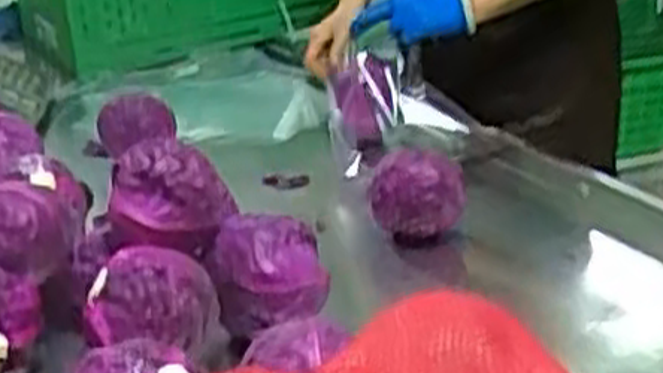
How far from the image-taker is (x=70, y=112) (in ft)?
7.547

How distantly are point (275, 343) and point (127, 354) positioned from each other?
150 millimetres

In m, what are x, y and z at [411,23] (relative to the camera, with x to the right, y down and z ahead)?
(0.126, -0.258, 1.839)

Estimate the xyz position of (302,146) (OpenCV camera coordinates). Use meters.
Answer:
(-0.048, -0.066, 1.926)

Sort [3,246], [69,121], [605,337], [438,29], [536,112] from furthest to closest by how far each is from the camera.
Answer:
1. [69,121]
2. [536,112]
3. [438,29]
4. [605,337]
5. [3,246]

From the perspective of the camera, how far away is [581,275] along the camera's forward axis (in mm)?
1312

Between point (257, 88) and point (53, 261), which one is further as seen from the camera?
point (257, 88)

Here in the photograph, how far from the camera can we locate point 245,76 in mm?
2218

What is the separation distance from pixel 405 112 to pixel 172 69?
56.0 cm

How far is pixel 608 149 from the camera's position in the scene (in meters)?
2.338

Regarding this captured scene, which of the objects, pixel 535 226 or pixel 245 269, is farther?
pixel 535 226

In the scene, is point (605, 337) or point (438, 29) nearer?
point (605, 337)

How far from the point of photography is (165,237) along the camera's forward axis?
1094mm

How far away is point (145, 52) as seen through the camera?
2.233 metres

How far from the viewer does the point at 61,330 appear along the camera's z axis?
1.144m

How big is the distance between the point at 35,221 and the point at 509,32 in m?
1.060

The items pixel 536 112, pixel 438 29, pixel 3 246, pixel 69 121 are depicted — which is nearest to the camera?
pixel 3 246

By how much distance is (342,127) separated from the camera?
1760mm

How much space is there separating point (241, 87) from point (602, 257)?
107.5 cm

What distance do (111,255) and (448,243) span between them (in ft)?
1.863

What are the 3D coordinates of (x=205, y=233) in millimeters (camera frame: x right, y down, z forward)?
(-125, 46, 1142)

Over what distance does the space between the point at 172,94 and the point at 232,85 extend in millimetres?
224

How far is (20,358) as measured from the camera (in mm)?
1034
